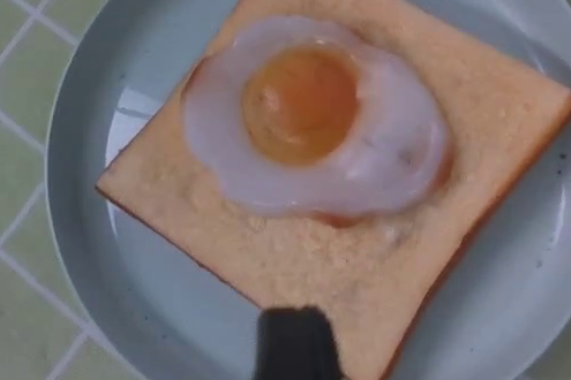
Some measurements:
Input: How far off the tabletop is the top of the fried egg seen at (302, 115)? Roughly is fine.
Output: 1 in
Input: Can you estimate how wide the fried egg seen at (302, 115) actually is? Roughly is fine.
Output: 3 in
